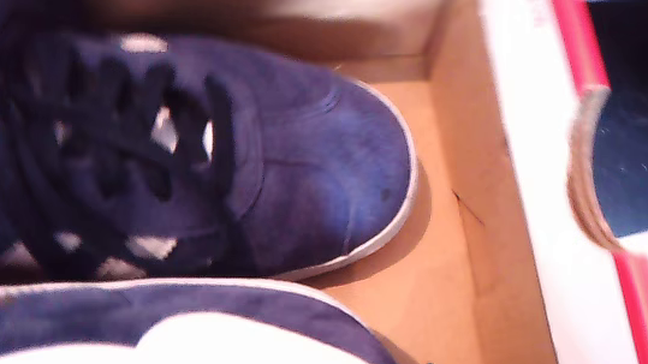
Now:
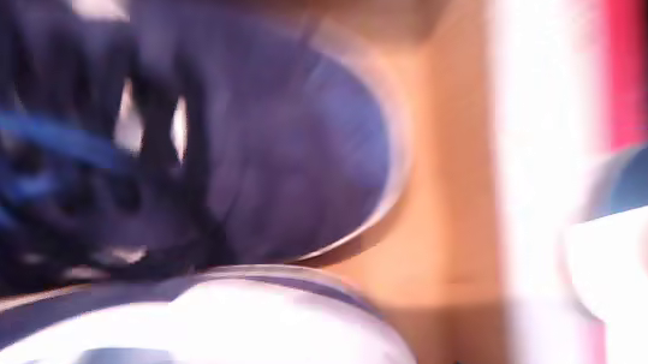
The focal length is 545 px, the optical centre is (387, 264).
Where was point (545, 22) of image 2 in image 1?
[531, 45]
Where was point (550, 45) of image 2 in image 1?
[537, 63]
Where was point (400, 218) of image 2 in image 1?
[424, 251]
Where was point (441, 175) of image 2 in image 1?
[460, 211]
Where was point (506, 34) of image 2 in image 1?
[502, 65]
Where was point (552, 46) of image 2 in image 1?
[539, 63]
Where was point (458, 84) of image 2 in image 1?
[468, 123]
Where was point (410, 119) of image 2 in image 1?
[428, 162]
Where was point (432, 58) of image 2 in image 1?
[445, 108]
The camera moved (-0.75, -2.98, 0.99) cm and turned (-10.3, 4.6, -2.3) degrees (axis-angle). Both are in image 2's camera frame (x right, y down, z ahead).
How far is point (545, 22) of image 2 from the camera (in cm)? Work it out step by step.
Match in image 1: (531, 45)
Lens distortion: small
Without the rotation = (531, 45) rotated by (10.3, -4.6, 2.3) degrees = (507, -67)
Shift in y = -67 - 22 = -89 px
Pixels from centre = -67 - 264 = -331 px
Depth = (focal length · move down - pixels from centre · move ahead) / shift = (545 · (-2.98) - (-331) · 0.99) / (-89) = (-1624.1 - (-327.69)) / (-89) = -1296.41 / (-89) = 14.6 cm
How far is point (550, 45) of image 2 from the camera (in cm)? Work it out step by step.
Match in image 1: (537, 63)
Lens distortion: small
Without the rotation = (537, 63) rotated by (10.3, -4.6, 2.3) degrees = (512, -46)
Shift in y = -46 - 45 = -91 px
Pixels from centre = -46 - 264 = -310 px
Depth = (focal length · move down - pixels from centre · move ahead) / shift = (545 · (-2.98) - (-310) · 0.99) / (-91) = (-1624.1 - (-306.9)) / (-91) = -1317.2 / (-91) = 14.5 cm
